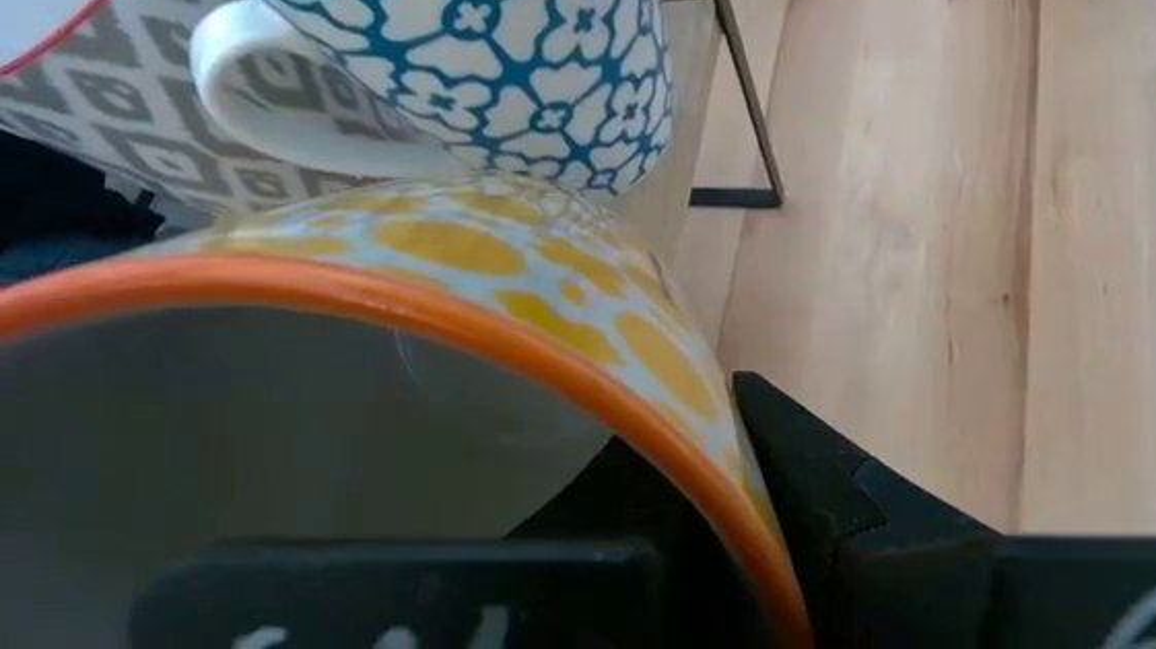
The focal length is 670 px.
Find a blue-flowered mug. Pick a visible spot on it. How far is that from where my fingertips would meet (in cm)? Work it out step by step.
Where the fingertips would meet: pixel (719, 396), depth ≈ 10.9 cm
Blue-flowered mug: pixel (479, 7), depth ≈ 13.2 cm
Ahead = object depth - fingertip depth = 13.2 - 10.9 = 2.3 cm
Right of the fingertips ≈ -4.5 cm
Down from the fingertips ≈ -7.3 cm
Total distance = √(ahead² + right² + down²) = √(2.3² + (-4.5)² + (-7.3)²) = 8.9 cm
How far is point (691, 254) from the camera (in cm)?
36.7
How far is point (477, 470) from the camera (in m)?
0.161
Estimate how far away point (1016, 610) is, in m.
0.037
